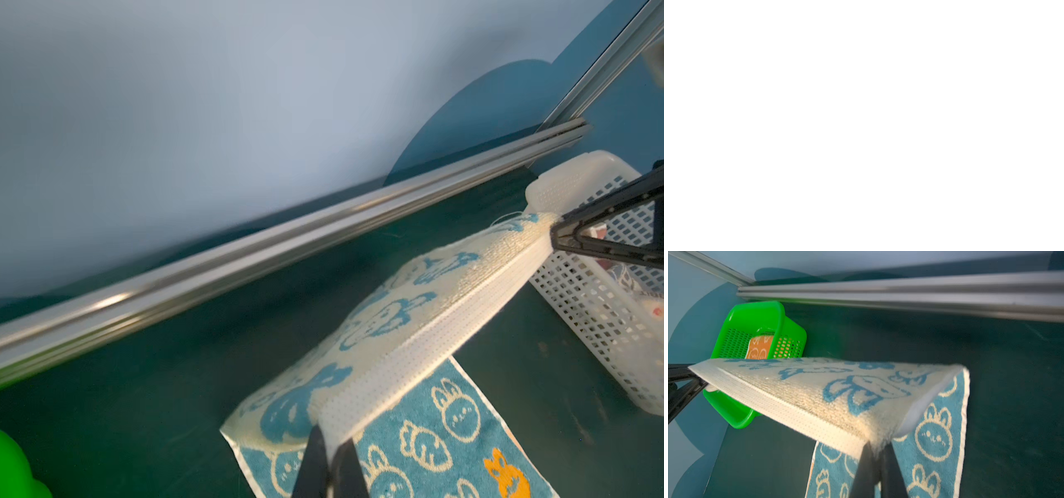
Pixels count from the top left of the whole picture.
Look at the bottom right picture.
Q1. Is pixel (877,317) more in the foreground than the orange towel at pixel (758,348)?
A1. yep

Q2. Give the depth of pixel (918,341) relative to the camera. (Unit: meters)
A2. around 0.298 m

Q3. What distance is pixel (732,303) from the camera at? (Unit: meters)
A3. around 0.635 m

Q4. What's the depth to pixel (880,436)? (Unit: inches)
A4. around 3.5 in

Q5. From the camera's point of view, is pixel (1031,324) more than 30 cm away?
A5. nope

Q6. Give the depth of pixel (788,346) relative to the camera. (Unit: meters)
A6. around 0.435 m

